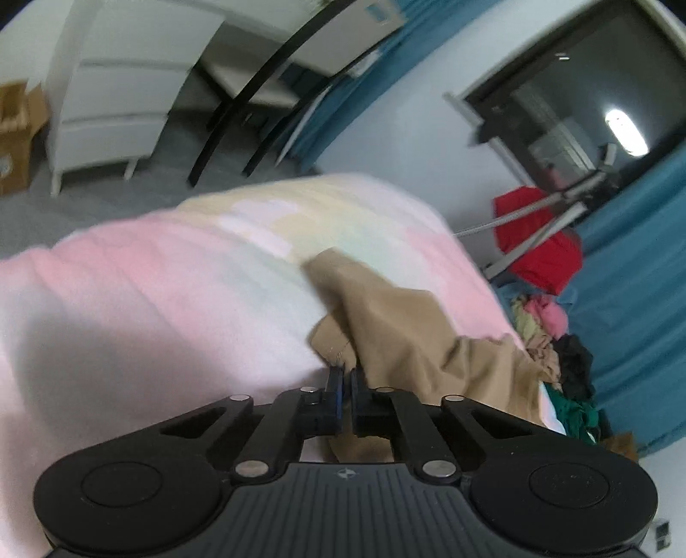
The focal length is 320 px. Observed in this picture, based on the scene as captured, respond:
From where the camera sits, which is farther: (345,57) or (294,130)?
(294,130)

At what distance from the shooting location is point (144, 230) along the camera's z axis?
13.9 cm

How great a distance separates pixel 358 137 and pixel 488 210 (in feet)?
2.396

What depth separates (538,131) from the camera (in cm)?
115.4

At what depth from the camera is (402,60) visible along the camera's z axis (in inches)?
45.62

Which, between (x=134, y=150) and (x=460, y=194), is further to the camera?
(x=460, y=194)

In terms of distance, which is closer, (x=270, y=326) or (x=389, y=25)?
(x=270, y=326)

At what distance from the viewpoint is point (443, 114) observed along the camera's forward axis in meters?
1.253

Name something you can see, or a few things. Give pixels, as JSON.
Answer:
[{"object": "tan T-shirt", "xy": [407, 326]}]

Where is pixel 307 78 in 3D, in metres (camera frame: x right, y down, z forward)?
(-0.183, -0.991, 1.198)

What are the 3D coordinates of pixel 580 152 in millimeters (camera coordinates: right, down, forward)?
(1097, -676, 1083)

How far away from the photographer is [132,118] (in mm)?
616

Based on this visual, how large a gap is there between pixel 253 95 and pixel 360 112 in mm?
689

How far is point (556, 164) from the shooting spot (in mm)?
1159

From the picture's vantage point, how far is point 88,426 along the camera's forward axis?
7.4 centimetres

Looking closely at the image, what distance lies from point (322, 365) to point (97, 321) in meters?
0.101

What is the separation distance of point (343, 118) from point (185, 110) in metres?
0.766

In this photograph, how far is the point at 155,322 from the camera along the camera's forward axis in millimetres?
112
